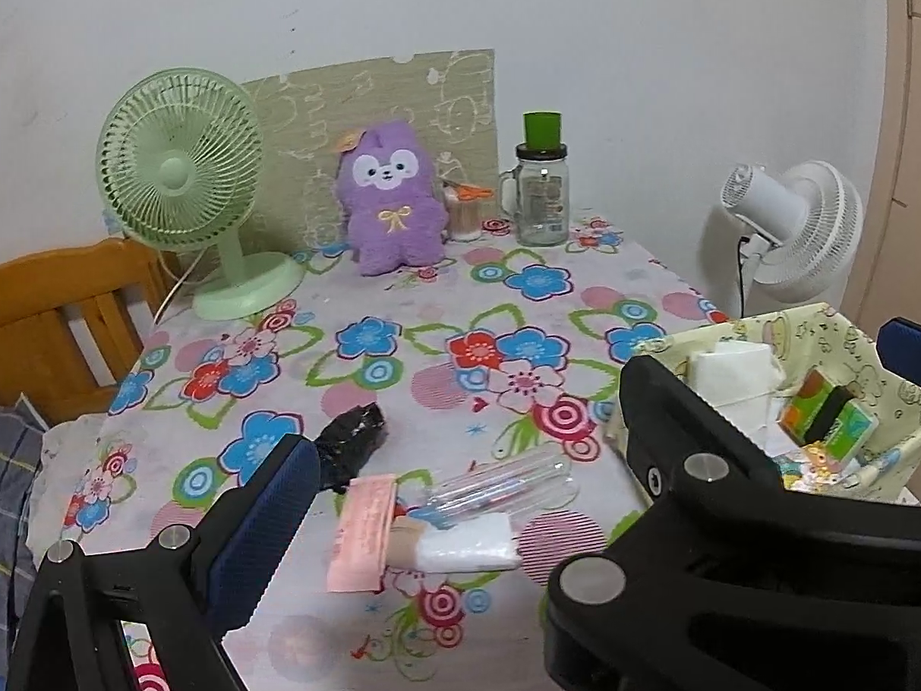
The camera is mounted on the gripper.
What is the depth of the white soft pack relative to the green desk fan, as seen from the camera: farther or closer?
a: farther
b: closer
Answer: b
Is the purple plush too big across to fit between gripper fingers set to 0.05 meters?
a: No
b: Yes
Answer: b
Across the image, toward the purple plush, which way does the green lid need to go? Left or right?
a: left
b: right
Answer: a
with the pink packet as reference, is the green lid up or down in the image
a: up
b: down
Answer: a
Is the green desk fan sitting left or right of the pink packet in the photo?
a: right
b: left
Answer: b
